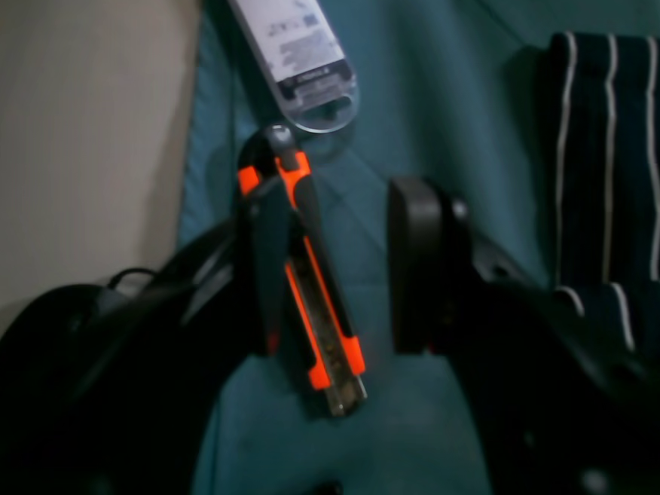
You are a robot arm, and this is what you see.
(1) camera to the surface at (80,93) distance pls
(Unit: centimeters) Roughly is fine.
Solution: The surface at (80,93) is at a depth of 25 cm.
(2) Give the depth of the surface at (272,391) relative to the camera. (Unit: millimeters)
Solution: From where the picture was taken, the surface at (272,391) is about 223 mm away.
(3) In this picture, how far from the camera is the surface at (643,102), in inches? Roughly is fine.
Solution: The distance from the camera to the surface at (643,102) is 9 in.
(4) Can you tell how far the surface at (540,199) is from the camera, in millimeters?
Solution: Seen from the camera, the surface at (540,199) lies at a depth of 243 mm.
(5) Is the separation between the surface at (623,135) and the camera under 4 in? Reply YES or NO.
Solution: NO
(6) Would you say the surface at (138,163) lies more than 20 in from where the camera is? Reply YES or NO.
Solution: NO
